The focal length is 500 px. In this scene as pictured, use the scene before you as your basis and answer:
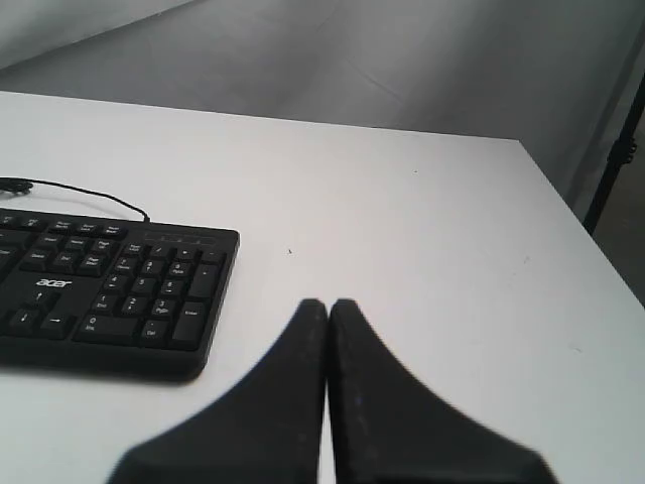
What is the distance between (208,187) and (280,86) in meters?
0.42

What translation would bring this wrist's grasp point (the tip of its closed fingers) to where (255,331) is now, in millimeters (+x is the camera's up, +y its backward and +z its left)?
(-44, -232, 49)

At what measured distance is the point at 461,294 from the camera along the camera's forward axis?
406mm

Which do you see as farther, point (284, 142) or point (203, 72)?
point (203, 72)

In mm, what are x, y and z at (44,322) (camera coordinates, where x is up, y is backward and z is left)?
(-63, -315, 174)

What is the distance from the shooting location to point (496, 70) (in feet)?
2.77

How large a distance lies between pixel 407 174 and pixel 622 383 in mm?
300

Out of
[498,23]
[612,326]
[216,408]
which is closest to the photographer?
[216,408]

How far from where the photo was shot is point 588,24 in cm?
80.5

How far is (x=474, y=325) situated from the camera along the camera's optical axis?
377 millimetres

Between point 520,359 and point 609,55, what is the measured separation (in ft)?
2.28

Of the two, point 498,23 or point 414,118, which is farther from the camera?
point 414,118

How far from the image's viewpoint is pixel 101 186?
19.25 inches

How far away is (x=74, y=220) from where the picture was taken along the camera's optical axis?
402mm

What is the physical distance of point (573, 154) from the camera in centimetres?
93.9

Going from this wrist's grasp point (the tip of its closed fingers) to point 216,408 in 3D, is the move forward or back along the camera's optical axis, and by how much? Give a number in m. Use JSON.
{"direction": "back", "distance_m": 0.051}

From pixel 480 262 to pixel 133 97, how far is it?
2.264 feet

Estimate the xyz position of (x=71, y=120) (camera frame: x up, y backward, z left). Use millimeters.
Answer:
(122, -605, 303)

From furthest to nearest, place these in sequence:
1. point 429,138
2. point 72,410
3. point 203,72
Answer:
point 203,72
point 429,138
point 72,410

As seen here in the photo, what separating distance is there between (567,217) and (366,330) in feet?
1.62

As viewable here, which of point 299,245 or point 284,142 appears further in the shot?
point 284,142

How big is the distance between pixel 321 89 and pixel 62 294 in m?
0.63

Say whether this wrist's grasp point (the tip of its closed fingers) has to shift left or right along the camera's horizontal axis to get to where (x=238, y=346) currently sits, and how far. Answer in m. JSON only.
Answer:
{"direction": "left", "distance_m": 0.059}

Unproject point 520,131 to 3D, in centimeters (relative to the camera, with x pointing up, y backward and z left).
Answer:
(16.3, -90.7, -36.0)

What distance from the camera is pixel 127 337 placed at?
311 mm

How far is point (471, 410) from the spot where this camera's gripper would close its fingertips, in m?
0.23

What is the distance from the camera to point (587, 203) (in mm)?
1000
